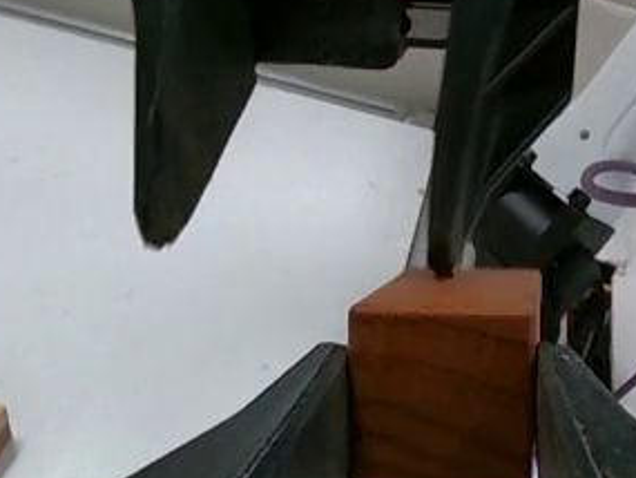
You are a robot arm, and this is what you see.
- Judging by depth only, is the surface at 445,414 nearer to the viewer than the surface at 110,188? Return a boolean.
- True
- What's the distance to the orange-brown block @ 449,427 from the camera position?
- The camera sees the orange-brown block @ 449,427 at a depth of 5.3 in.
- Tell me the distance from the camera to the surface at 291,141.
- The distance from the camera to the surface at 291,141 is 30.5 in.
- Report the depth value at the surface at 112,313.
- The surface at 112,313 sits 24.1 in from the camera.
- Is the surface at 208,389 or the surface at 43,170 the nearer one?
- Depth-wise, of the surface at 208,389 and the surface at 43,170, the nearer is the surface at 208,389.
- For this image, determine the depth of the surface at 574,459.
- From where the picture was taken, the surface at 574,459 is about 3.6 in away.
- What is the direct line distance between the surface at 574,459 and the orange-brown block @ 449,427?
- In the real scene, the surface at 574,459 and the orange-brown block @ 449,427 are separated by 1.8 in, point to point.
